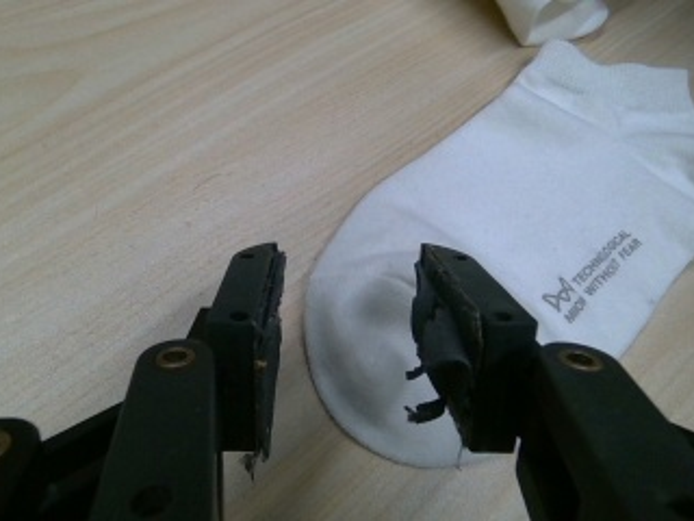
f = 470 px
Quick one: the sock @ 519,205 or the spot at 382,305, which is farther out from the camera?
Answer: The sock @ 519,205.
Depth estimate for the spot at 289,202, please. A rough figure will do. Spell it out.
Answer: Fourteen centimetres.
Along the viewing direction, how far away is the spot at 126,187? A rough figure will do. Spell it out.
Answer: Thirteen centimetres.
Estimate the true distance between the spot at 5,131 and the sock @ 519,205. A rough figure will do. Spell it out.
Answer: Sixteen centimetres.
